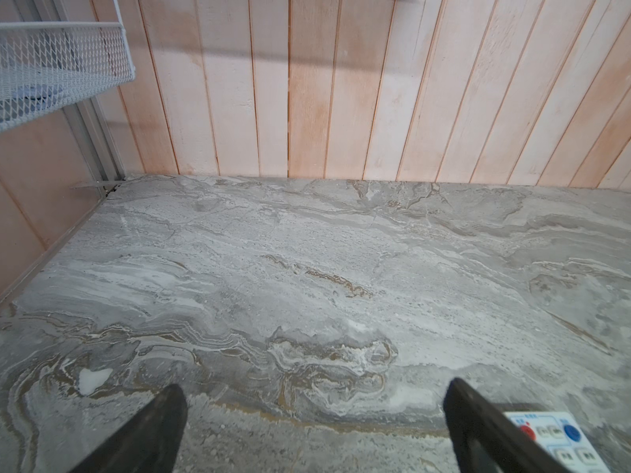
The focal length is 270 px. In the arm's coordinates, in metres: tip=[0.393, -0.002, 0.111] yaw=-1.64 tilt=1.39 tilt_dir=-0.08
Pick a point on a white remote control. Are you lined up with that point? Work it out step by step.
White remote control: at (555, 431)
Where the gripper would land if it went straight down: below the image
Gap right in the image ≈ 0.160 m
Gap up in the image ≈ 0.021 m
Image right, in the arm's axes = (cos(yaw), sin(yaw)) = (cos(-1.64), sin(-1.64)) = (-0.069, -0.998)
Image up, in the arm's axes = (-sin(yaw), cos(yaw)) = (0.998, -0.069)
Move = gap right * image right + gap up * image up = 0.160 * (-0.069, -0.998) + 0.021 * (0.998, -0.069) = (0.010, -0.161) m
New position = tip + move = (0.393, -0.002) + (0.010, -0.161) = (0.403, -0.163) m
Length of the move = sqrt(0.010^2 + (-0.161)^2) = 0.161 m
Lined up (within 0.02 m)? 0.161 >= 0.02, so no
